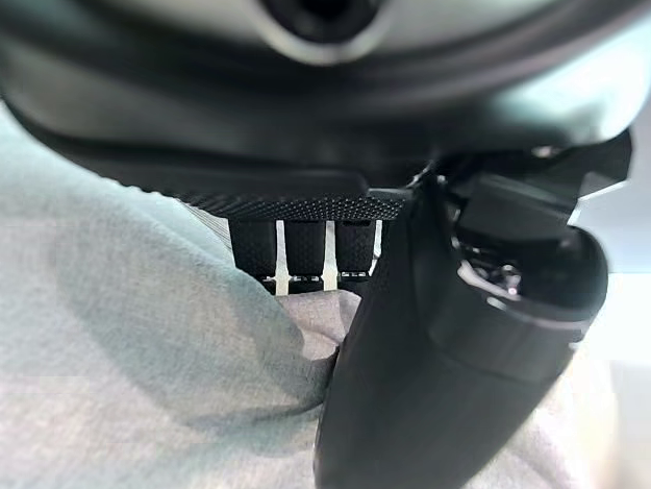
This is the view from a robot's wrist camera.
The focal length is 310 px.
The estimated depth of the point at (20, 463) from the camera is 0.091 m.
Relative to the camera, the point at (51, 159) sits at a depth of 0.152 m.
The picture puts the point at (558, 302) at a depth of 0.067 m.
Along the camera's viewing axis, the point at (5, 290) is 0.117 m out.
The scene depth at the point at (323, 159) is 0.065 m.
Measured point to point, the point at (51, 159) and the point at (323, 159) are 0.154 m apart.
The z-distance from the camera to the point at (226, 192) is 0.080 m.
